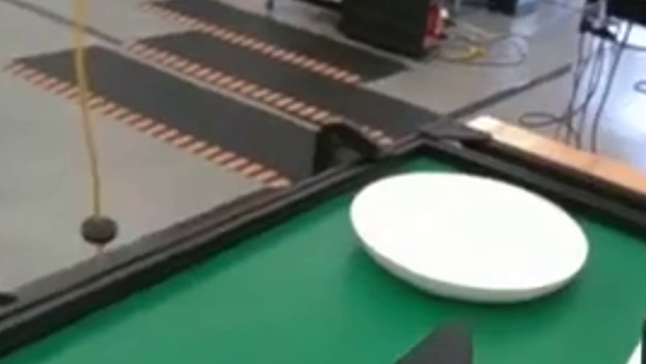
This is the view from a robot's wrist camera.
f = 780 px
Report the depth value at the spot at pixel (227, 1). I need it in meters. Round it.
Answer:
about 5.1 m
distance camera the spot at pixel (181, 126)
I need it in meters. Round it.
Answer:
about 3.2 m
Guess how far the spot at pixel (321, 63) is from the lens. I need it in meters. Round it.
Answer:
about 4.1 m
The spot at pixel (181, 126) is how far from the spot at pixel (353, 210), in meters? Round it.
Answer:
about 2.6 m
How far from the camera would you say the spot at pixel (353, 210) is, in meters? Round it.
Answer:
about 0.7 m
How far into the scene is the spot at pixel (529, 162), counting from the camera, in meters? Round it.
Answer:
about 0.8 m
